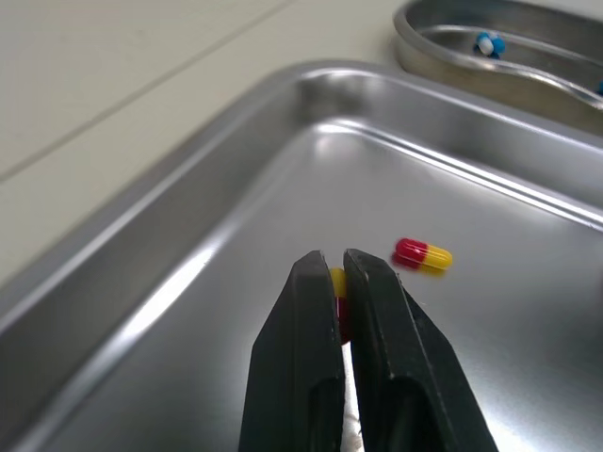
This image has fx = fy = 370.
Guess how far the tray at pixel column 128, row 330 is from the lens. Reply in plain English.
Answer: The depth is 10.8 cm.
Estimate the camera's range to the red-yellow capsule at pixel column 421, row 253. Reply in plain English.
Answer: The depth is 13.2 cm.
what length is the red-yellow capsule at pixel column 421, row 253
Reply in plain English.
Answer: It measures roughly 2.0 cm.
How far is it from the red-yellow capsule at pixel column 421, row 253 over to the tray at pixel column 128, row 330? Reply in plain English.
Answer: About 9.8 cm apart.
